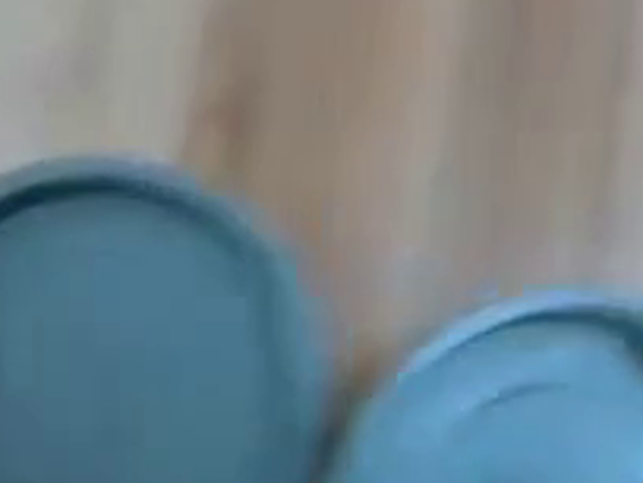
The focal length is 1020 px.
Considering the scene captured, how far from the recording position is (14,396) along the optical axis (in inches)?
5.75

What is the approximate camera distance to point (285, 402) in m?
0.146

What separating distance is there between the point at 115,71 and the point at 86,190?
0.041 m

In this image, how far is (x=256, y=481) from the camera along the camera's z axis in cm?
14.4

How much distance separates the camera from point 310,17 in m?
0.190

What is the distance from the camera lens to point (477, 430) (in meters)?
0.125

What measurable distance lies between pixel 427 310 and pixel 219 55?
5.8cm

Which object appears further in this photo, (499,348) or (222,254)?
(222,254)

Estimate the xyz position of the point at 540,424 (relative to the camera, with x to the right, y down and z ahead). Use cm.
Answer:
(2.7, 2.3, 12.4)

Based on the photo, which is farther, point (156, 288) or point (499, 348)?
point (156, 288)

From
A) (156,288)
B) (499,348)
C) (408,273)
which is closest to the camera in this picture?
(499,348)

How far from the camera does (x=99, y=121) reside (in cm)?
18.3

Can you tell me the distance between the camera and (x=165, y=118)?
0.604 feet

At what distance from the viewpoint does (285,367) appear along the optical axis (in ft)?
0.483

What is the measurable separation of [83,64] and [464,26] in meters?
0.068

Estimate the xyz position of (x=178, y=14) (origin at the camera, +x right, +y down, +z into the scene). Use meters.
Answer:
(-0.025, -0.039, 0.188)

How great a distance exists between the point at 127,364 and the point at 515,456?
0.058 m

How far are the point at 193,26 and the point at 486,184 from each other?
0.193 ft

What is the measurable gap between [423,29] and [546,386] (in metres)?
0.087

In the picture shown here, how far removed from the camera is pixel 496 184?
186 millimetres

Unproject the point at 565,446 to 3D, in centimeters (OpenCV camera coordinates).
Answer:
(3.0, 2.5, 12.3)

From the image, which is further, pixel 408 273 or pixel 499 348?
pixel 408 273

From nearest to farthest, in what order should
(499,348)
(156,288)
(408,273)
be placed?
(499,348) < (156,288) < (408,273)
